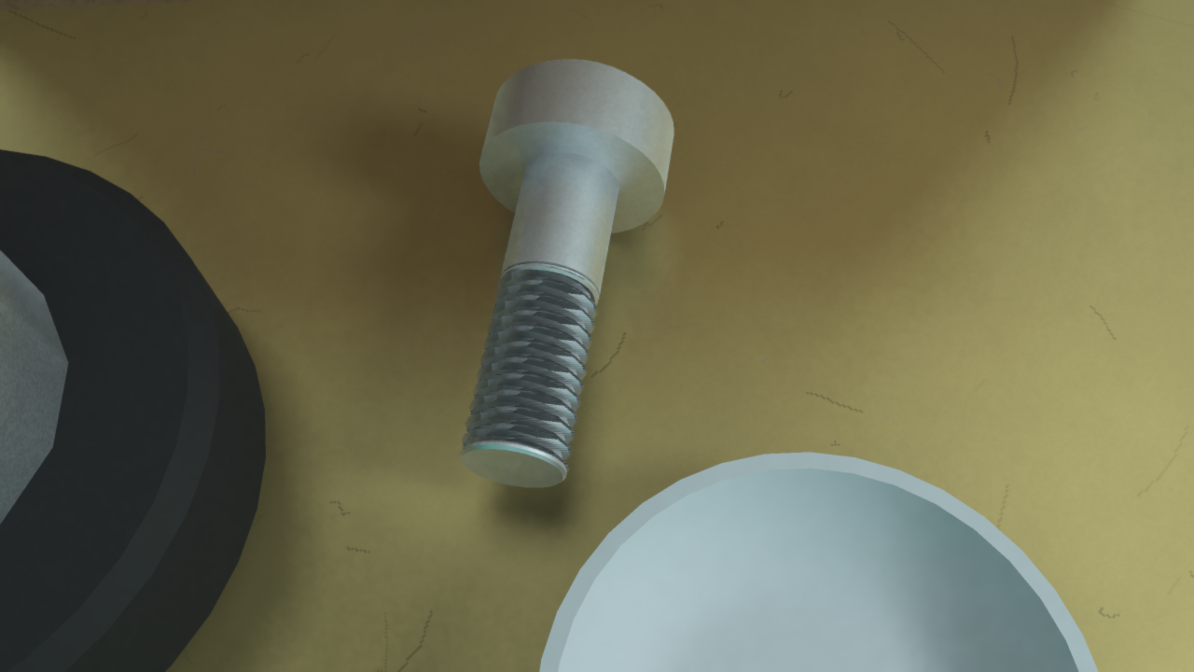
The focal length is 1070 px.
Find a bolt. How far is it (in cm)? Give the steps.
Location: (557, 250)
Edge pixels: (496, 481), (600, 63)
Apparent span = √((600 − 496)² + (481 − 63)²) = 431 px
True span ≈ 8.2 cm
Depth = focal length × true span ÷ apparent span = 1070 × 8.2 ÷ 431 = 20.4 cm
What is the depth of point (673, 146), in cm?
24.5
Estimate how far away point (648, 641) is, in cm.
18.7
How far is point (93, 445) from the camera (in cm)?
17.6
